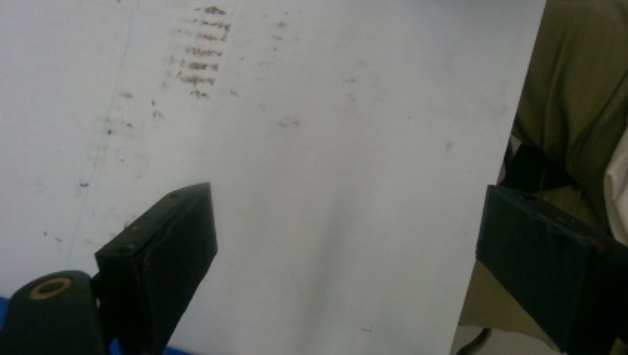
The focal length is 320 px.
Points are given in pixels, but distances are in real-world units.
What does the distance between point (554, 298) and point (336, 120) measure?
18.9 cm

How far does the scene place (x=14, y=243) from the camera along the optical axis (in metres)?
0.26

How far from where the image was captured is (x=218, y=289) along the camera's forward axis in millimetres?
244

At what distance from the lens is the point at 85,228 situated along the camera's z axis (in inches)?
9.92

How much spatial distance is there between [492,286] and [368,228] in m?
0.22

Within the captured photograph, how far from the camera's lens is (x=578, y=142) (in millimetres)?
369

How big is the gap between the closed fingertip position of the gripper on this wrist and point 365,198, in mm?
128

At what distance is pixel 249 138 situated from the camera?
0.24 meters

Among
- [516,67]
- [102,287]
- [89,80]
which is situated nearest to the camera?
[102,287]

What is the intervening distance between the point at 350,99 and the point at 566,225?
0.19 meters

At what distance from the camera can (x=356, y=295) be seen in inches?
9.36

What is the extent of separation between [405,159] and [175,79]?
0.611 ft

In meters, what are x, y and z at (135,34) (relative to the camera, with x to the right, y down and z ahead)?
(-0.141, -0.113, 0.252)

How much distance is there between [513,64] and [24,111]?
0.38 m

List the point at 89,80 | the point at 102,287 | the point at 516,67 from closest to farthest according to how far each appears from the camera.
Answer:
1. the point at 102,287
2. the point at 516,67
3. the point at 89,80

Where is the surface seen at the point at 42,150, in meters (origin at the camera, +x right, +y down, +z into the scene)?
(-0.218, -0.022, 0.255)

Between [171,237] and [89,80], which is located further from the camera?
[89,80]

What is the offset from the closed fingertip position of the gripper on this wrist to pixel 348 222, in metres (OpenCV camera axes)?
(0.016, 0.026, 0.125)

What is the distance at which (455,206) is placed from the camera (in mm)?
234

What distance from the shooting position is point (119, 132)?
0.25 m

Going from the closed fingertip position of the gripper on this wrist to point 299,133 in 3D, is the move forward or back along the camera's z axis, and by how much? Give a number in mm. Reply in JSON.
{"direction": "forward", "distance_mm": 129}

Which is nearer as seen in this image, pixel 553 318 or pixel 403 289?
pixel 553 318

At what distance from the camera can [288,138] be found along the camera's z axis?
0.797ft

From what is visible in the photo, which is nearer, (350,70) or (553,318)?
(553,318)

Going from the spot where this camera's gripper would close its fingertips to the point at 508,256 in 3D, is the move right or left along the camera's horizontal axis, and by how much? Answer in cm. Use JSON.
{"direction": "right", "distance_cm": 4.0}

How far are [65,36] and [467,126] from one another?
0.32 metres

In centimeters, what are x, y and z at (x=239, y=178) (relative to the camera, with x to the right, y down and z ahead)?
(-5.7, 0.0, 24.5)
